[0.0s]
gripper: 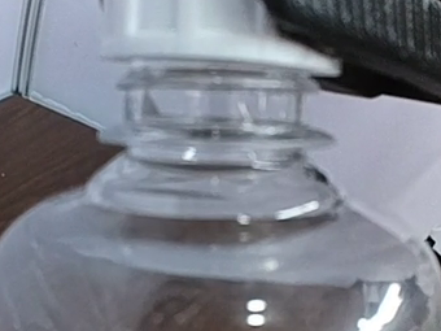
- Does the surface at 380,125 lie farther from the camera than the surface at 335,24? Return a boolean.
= True
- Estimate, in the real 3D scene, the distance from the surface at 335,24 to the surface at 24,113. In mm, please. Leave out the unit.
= 766
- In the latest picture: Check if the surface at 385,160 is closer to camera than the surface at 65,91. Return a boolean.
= True
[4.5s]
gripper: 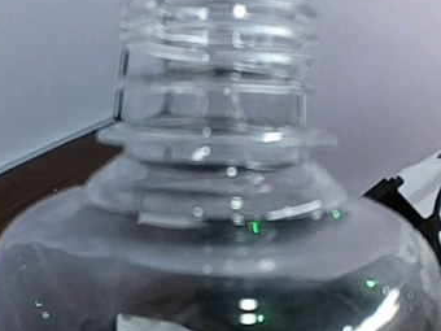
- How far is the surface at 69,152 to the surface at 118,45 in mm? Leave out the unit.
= 247
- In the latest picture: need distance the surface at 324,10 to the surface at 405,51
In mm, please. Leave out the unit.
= 143
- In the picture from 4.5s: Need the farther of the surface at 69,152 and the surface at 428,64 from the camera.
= surface at 69,152
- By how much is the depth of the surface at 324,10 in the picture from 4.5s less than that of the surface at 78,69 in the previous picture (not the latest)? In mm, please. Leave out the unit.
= 111
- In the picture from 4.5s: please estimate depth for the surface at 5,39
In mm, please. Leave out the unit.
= 585
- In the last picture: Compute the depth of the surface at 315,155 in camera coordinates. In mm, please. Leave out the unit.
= 756
